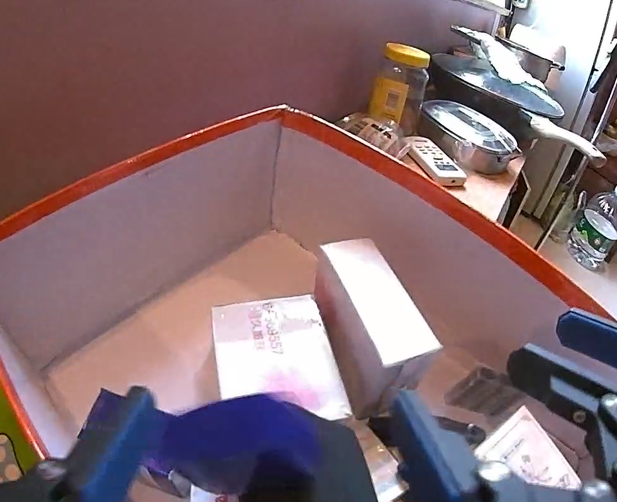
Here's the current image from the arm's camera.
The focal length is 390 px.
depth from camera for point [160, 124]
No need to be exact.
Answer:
13 in.
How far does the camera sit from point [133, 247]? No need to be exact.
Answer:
9 in.
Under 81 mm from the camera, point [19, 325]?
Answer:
No.
